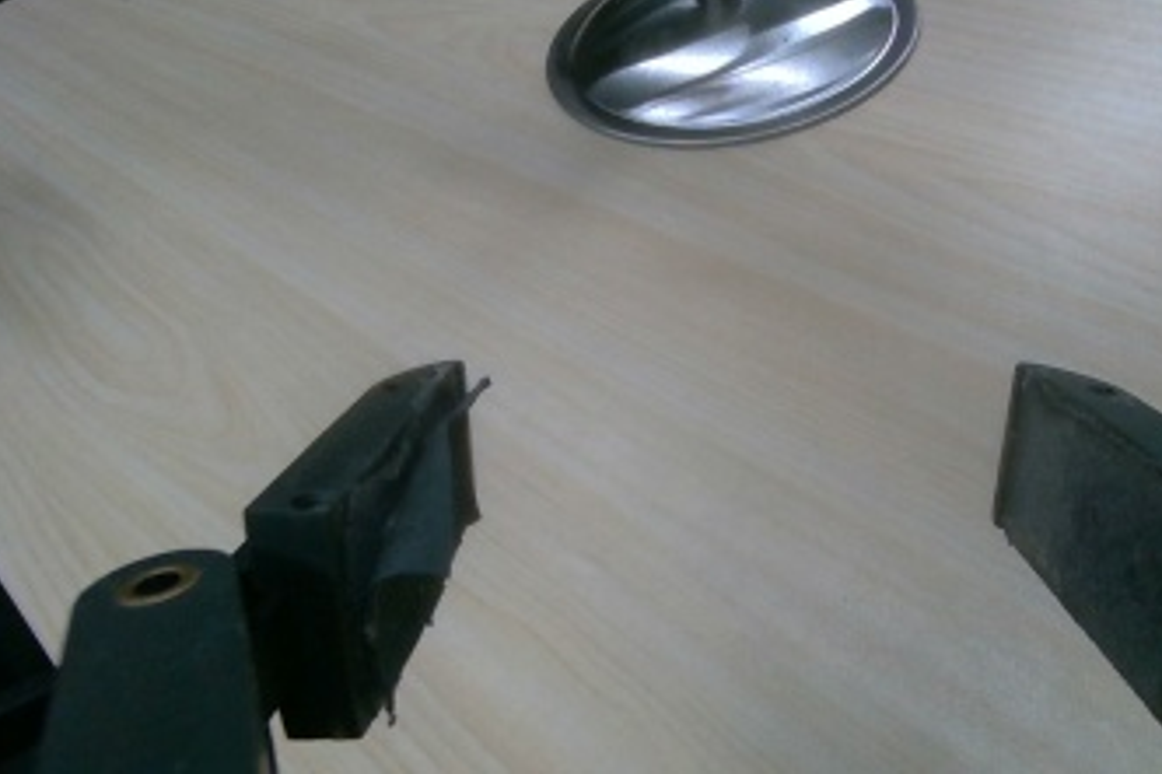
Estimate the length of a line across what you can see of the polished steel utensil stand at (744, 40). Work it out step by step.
Physical span ≈ 14.3 cm
Edges: (554, 40), (915, 40)
Apparent span = 915 - 554 = 361 px
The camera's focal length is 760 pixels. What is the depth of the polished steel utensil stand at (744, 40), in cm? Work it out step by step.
Distance = focal length * physical span / apparent span = 760 * 14.3 / 361 = 30.1 cm
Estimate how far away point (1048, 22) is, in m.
0.274
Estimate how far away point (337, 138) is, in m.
0.307
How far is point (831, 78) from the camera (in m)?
0.269
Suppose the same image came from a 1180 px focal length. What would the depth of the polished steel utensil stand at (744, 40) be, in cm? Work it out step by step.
Distance = focal length * physical span / apparent span = 1180 * 14.3 / 361 = 46.7 cm
